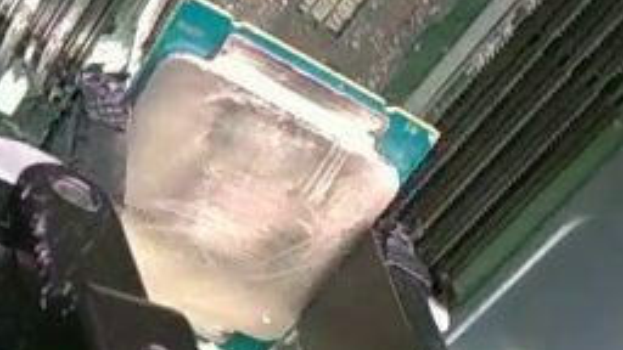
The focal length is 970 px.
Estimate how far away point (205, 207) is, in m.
0.15
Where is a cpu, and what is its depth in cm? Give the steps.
Pixel: (251, 185)
Endpoints: (127, 118), (340, 255)
Span in the image = √((340 − 127)² + (255 − 118)²) = 253 px
Real span ≈ 4.0 cm
Distance from the camera = focal length × real span ÷ span in the image = 970 × 4.0 ÷ 253 = 15.3 cm
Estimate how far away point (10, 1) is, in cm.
23.8
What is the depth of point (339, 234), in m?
0.15
